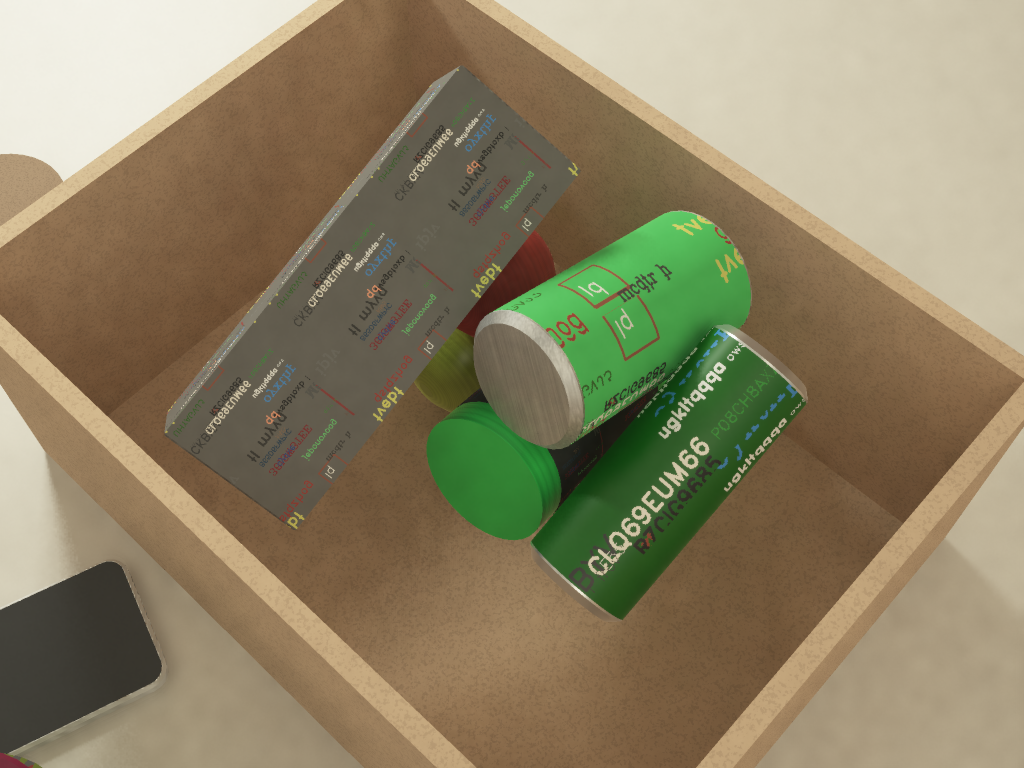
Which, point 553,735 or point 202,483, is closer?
point 553,735

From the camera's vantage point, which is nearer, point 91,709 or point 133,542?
point 91,709

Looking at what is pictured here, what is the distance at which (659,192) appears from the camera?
669mm

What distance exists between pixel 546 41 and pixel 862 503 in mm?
301

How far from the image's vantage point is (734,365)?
21.88 inches

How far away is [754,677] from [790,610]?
42 millimetres

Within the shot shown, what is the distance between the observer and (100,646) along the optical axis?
672 millimetres

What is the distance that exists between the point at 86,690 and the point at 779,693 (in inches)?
14.07

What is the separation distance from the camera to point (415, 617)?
686 mm

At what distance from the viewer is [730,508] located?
71.7 centimetres

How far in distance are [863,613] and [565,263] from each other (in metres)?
0.333

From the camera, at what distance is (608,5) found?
914 mm

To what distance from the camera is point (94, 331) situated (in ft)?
2.262

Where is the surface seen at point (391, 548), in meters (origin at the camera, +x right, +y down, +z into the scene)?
(-0.065, 0.088, 0.705)

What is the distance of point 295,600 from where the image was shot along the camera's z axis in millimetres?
514

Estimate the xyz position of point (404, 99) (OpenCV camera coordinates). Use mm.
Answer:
(-64, -169, 779)
